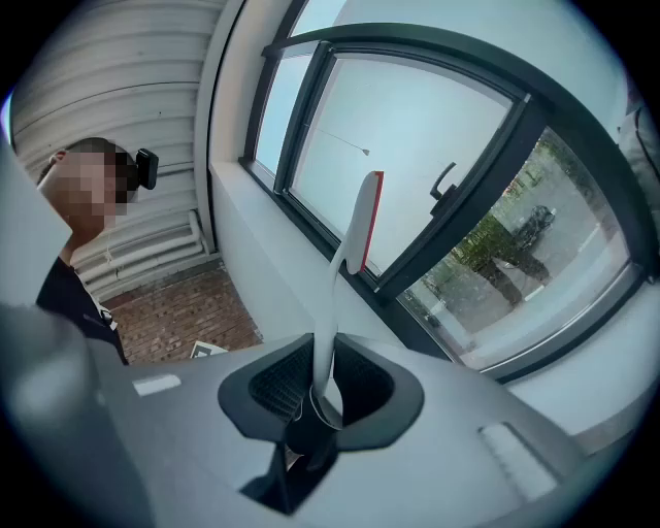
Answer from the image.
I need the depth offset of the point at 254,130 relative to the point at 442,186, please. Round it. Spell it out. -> Twenty-two inches
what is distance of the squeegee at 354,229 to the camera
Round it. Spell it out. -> Five inches
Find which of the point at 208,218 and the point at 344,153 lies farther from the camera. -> The point at 208,218
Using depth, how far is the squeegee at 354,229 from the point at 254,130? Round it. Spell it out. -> Fifty-eight inches
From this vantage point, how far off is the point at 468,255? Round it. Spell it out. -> Eighteen inches
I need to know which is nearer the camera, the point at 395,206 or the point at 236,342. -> The point at 395,206
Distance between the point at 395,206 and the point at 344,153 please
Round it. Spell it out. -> Thirteen inches
